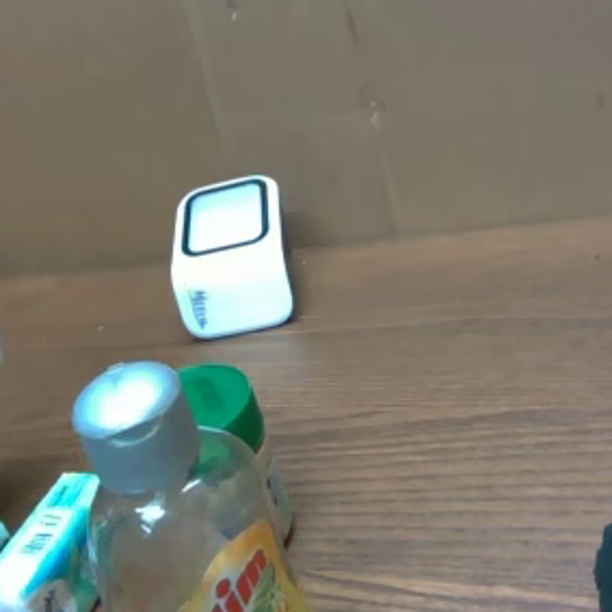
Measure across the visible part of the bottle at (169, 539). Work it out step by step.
Actual size ~ 5.3 cm
Edges: (93, 566), (269, 505)
Apparent size = sqrt((269 - 93)**2 + (566 - 505)**2) = 186 px
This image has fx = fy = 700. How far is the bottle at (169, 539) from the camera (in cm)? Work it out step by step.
Depth = focal length * actual size / apparent size = 700 * 5.3 / 186 = 19.9 cm
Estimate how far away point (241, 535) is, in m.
0.201
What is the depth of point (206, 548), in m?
0.194
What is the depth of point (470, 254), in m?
0.568
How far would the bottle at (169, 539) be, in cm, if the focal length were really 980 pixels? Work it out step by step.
Depth = focal length * actual size / apparent size = 980 * 5.3 / 186 = 27.9 cm
